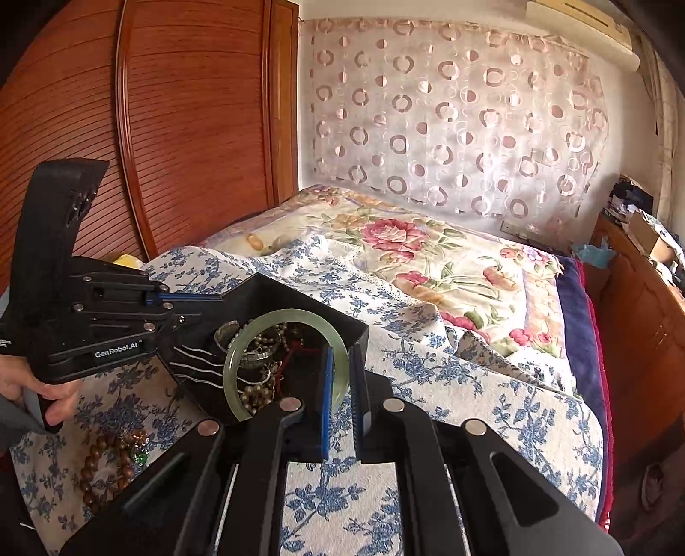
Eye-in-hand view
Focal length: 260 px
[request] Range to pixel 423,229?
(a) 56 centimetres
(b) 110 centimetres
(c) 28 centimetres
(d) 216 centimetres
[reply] b
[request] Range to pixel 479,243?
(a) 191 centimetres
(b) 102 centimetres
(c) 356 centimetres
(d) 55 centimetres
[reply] b
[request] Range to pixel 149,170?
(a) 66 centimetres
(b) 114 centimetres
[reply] a
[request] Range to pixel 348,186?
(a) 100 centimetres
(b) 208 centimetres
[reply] b
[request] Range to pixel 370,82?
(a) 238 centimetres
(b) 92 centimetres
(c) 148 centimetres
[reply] c
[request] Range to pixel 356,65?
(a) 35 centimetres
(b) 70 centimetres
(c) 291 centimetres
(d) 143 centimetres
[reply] d
